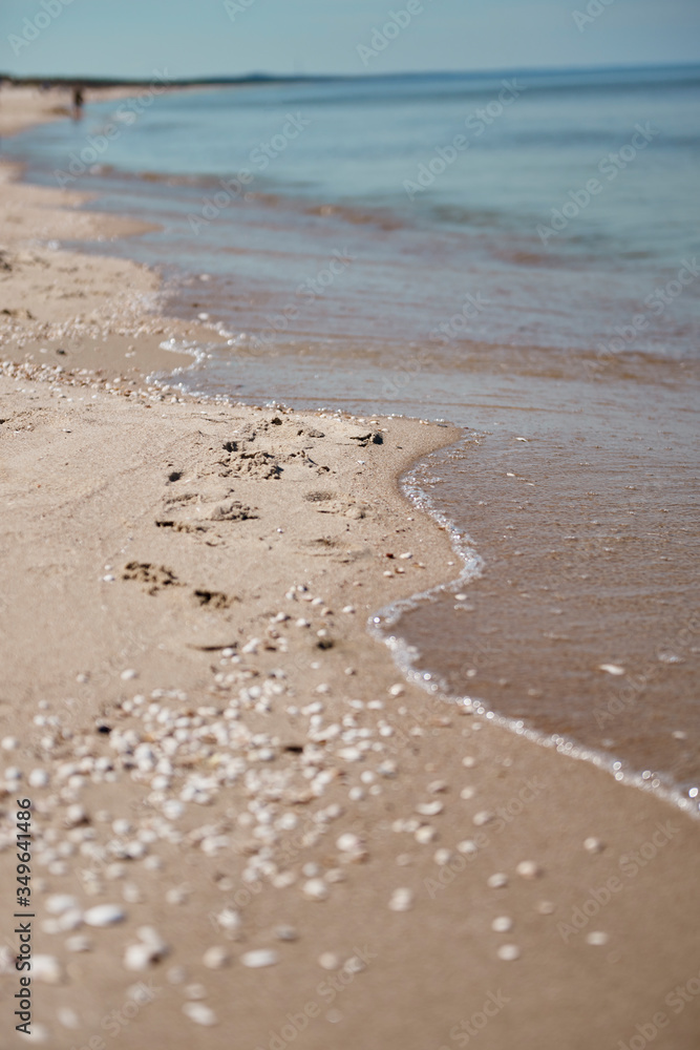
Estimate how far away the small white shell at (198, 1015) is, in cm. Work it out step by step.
Edge pixels: (184, 1005), (215, 1023)
True size: about 11.4 cm
Apparent size = sqrt((215 - 184)^2 + (1023 - 1005)^2) = 36 px
Focal length: about 870 px
Distance = focal length * true size / apparent size = 870 * 11.4 / 36 = 275.5 cm
